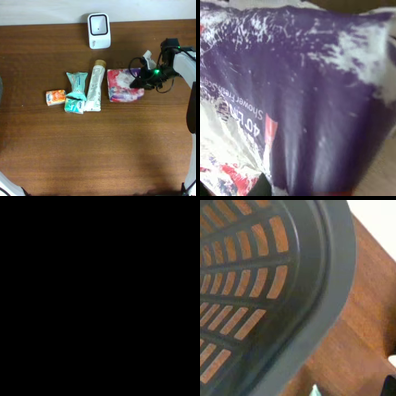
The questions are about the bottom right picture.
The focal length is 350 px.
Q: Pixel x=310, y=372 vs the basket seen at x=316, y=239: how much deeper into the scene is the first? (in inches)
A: 13.3 in
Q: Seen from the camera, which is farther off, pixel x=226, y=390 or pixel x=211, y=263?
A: pixel x=211, y=263
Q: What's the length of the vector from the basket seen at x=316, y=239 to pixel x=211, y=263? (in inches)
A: 6.0 in
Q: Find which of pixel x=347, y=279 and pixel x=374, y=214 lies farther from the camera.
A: pixel x=374, y=214
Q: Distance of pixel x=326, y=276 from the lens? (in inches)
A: 8.8 in
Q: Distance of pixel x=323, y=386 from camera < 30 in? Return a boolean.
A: true
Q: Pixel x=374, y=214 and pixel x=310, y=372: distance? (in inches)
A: 10.6 in
